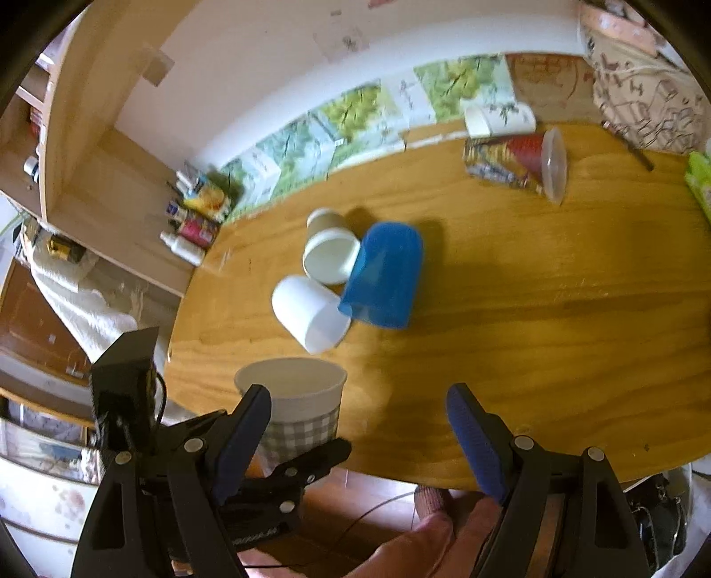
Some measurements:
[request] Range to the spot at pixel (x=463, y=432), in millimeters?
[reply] 93
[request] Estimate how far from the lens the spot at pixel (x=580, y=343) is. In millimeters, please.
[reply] 178
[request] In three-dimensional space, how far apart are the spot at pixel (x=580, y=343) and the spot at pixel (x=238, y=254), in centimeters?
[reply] 55.1
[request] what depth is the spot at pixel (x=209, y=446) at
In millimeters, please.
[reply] 70
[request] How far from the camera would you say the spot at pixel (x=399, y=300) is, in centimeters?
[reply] 23.5
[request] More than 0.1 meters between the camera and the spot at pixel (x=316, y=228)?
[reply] yes
